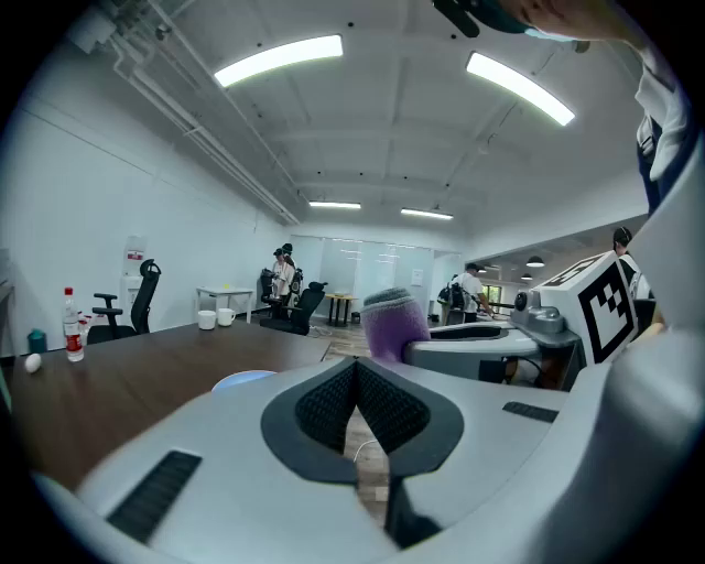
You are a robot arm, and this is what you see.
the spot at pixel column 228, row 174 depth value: 9 feet
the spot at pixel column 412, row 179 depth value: 14 feet
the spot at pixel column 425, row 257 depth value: 19 feet
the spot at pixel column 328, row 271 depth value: 19 feet
